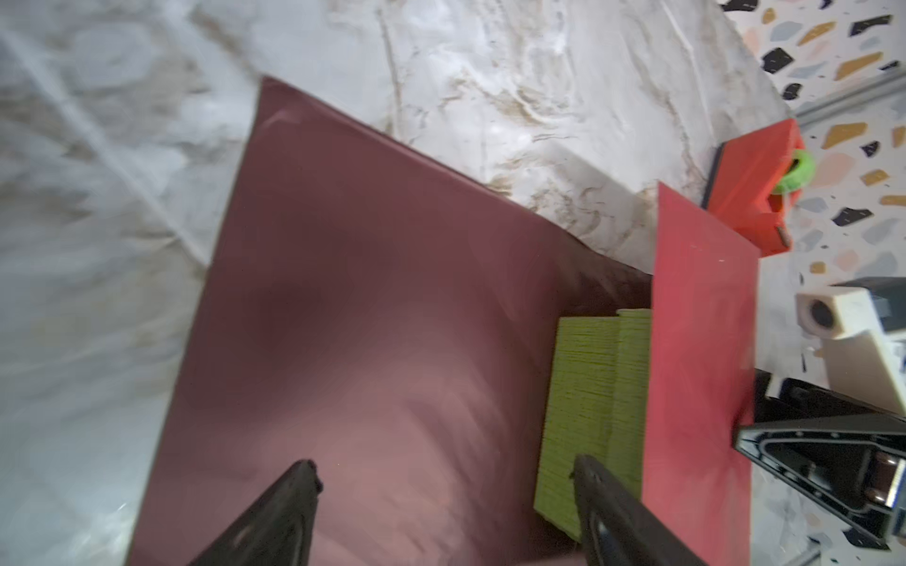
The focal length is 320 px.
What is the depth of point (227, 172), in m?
0.138
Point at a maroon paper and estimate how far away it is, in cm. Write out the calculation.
Pixel: (391, 287)
Endpoints: (195, 320), (542, 421)
Size in the image = √((542 − 195)² + (421 − 320)²) = 361 px
True size ≈ 20.8 cm
Depth = focal length × true size ÷ size in the image = 320 × 20.8 ÷ 361 = 18.4 cm
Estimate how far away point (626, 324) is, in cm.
18.8
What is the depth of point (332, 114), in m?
0.163
